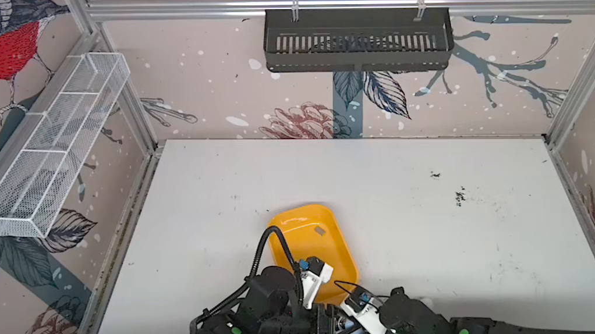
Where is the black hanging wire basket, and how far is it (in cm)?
(356, 40), 105.8 cm
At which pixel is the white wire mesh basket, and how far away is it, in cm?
(27, 191), 72.6 cm
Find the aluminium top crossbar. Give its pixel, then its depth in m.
(77, 7), 0.926 m
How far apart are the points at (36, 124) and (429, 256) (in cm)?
84.5
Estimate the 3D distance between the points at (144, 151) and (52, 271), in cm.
48.7
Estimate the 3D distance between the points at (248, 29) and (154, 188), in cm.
49.6
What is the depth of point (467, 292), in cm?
93.0
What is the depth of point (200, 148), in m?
1.229
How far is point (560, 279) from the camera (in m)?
0.956
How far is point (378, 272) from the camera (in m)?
0.971
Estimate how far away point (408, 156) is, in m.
1.218
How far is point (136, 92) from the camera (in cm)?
114.3
